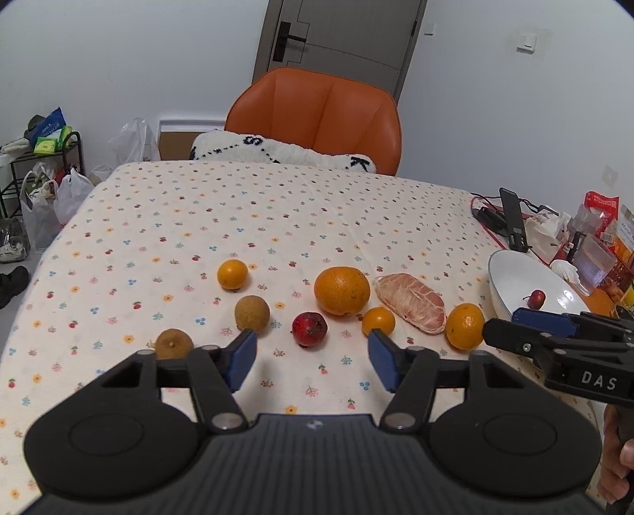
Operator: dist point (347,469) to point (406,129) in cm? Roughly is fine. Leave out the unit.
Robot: 181
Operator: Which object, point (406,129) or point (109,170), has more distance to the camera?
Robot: point (406,129)
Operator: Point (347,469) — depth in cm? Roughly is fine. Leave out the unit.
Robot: 5
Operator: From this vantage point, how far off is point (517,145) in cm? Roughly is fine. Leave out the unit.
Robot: 88
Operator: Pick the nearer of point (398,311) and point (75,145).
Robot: point (398,311)
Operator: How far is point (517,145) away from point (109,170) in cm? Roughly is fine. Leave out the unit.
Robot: 195
